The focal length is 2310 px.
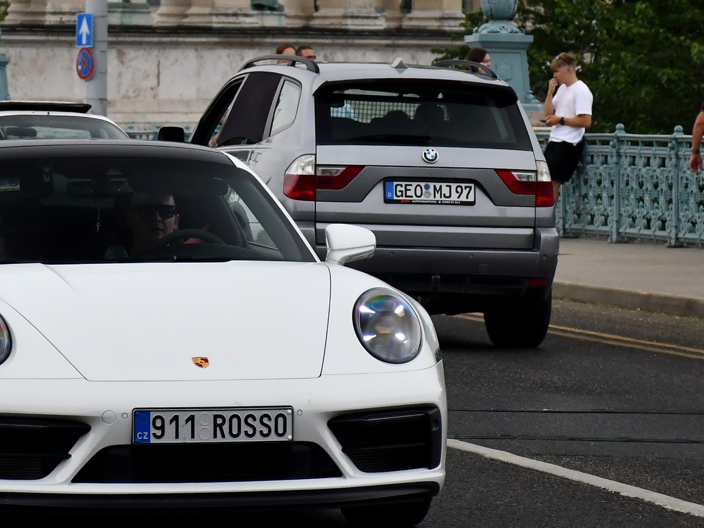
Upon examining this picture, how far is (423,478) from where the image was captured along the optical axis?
7137 mm

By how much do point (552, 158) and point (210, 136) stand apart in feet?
22.9

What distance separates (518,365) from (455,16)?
37.2 m

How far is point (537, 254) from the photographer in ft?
44.9

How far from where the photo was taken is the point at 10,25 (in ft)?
140

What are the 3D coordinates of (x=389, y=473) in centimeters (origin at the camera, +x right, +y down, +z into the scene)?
(11, 64, 709)

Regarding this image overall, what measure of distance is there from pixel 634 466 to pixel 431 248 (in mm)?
4699

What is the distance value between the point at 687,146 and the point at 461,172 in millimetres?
8837

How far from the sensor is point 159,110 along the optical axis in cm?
4387

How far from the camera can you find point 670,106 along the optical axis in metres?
24.9

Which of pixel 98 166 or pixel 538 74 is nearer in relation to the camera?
pixel 98 166

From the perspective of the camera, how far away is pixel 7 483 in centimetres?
682

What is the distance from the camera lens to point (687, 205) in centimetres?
2228

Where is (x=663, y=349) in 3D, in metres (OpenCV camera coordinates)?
(1.91, 0.52, 14.32)

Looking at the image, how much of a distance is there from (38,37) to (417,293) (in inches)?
1160

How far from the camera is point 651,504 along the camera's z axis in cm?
816

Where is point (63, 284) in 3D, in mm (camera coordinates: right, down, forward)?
(-906, 65, 7228)

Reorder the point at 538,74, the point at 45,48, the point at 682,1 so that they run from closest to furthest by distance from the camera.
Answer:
the point at 682,1 → the point at 538,74 → the point at 45,48

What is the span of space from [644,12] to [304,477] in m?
18.4

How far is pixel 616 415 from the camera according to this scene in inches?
426

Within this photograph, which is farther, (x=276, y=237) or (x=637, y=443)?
(x=637, y=443)

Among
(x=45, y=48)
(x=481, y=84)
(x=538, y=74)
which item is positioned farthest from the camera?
(x=45, y=48)

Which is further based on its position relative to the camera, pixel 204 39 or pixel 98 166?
pixel 204 39
